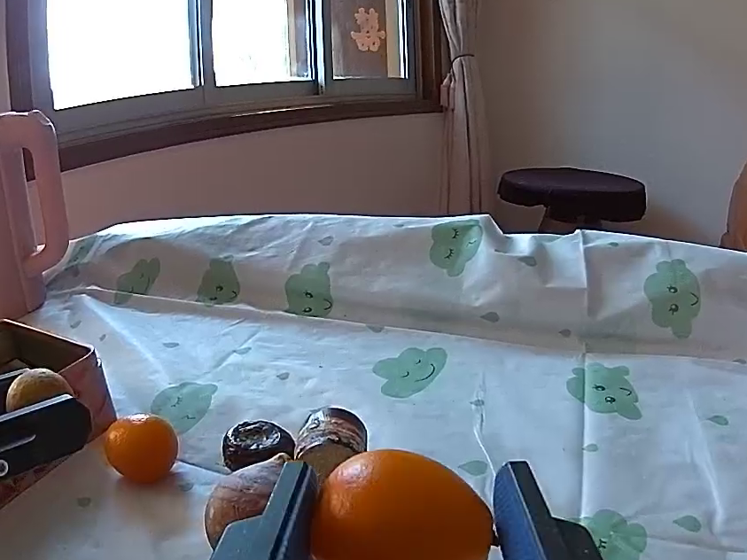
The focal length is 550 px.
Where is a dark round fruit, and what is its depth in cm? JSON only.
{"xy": [254, 440], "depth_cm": 25.3}
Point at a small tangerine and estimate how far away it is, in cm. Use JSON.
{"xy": [141, 447], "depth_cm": 24.4}
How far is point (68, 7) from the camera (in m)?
1.021
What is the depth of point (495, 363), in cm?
36.0
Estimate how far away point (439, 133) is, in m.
2.347
